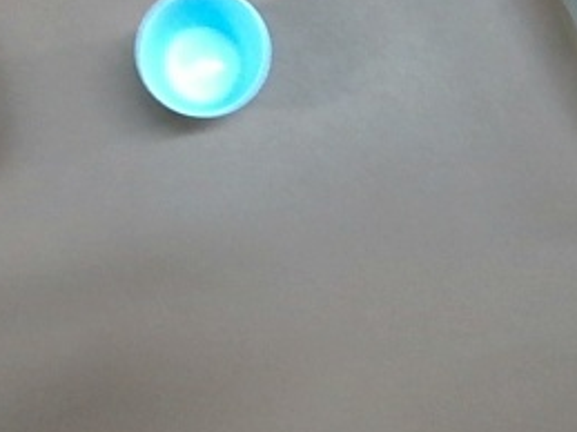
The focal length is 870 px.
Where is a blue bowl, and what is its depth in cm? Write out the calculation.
Position in the image: (203, 43)
Opposite edges: (137, 51), (270, 51)
Size in the image = 270 − 137 = 133 px
Real size ≈ 8.3 cm
Depth = focal length × real size / size in the image = 870 × 8.3 / 133 = 54.3 cm
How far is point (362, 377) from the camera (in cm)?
59.5
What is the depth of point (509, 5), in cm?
58.2
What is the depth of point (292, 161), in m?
0.59
